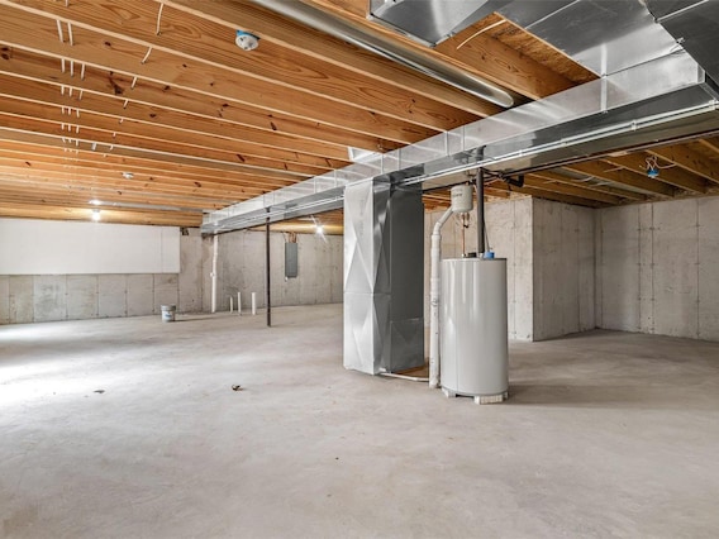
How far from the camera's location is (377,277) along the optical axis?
4.33m

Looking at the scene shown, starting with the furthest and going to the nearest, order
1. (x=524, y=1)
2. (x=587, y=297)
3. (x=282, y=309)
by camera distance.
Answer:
(x=282, y=309)
(x=587, y=297)
(x=524, y=1)

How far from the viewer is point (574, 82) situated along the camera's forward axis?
287 cm

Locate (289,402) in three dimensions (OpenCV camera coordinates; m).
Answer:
(-0.59, 1.11, 3.42)

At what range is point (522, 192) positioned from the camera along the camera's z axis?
246 inches

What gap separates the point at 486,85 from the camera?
2.65 meters

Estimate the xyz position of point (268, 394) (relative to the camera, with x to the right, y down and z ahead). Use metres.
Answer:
(-0.81, 1.11, 3.66)

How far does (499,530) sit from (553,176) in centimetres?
439

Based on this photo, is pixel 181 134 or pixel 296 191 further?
pixel 296 191

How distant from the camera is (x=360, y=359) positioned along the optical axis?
14.5 ft

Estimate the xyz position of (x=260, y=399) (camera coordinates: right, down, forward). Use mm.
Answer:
(-853, 1108, 3515)

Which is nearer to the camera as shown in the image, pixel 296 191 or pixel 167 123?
pixel 167 123

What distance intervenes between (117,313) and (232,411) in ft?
25.7

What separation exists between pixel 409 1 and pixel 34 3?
63.8 inches

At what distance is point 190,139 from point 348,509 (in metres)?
3.23

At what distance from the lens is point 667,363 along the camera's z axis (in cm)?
488

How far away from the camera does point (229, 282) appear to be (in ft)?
36.0

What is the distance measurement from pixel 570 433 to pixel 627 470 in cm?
50

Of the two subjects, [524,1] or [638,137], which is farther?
[638,137]

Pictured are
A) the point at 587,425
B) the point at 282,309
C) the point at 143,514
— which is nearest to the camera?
the point at 143,514

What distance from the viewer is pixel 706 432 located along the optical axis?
2.90 metres

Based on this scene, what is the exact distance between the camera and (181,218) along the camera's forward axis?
8906 millimetres

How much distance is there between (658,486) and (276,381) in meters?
3.02
